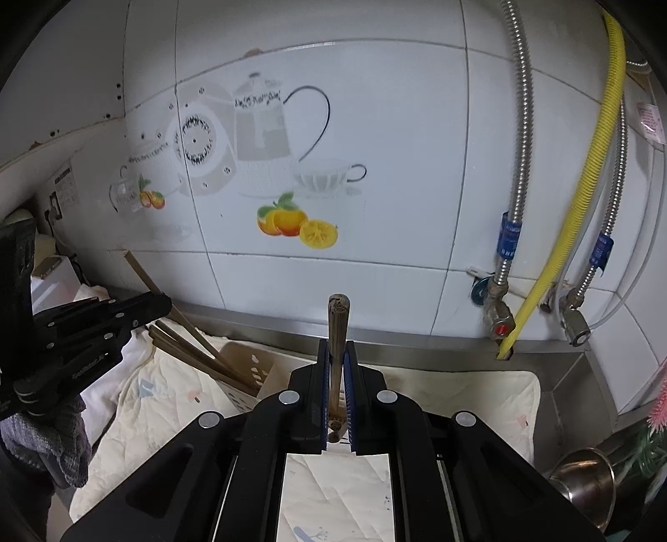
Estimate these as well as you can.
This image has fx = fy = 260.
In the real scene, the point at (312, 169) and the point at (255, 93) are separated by 11.0 centimeters, point to point.
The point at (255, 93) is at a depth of 20.8 centimeters.
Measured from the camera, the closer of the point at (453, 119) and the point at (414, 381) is the point at (453, 119).
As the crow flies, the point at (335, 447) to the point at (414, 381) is 15.2 centimeters.
